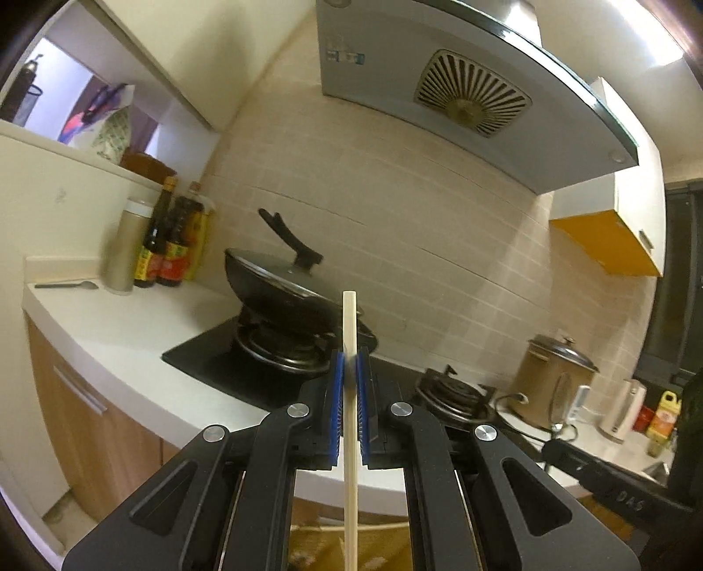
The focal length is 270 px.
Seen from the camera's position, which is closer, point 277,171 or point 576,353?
point 576,353

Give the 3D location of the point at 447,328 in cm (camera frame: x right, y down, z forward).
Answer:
(32.3, 12.7, 86.1)

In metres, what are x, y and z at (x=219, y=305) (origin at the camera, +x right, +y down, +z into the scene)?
(-0.357, 0.038, 0.668)

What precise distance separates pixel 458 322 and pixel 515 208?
481 mm

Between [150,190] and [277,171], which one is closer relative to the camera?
[150,190]

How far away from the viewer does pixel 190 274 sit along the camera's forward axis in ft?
2.464

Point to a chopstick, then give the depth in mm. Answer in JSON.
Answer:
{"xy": [350, 439], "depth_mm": 115}

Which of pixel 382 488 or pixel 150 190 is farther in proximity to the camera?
pixel 150 190

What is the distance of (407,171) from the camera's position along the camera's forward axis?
0.808 meters

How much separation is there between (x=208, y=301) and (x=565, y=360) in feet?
3.256

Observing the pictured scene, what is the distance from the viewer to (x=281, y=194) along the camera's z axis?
795mm

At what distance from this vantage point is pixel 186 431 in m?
0.230

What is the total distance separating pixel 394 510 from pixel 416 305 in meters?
0.657

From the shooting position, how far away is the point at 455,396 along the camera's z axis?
548 millimetres

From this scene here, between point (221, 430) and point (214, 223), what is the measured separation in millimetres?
871

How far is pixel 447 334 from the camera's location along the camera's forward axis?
33.94 inches

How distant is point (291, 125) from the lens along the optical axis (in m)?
0.773

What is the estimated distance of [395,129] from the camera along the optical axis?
2.597ft
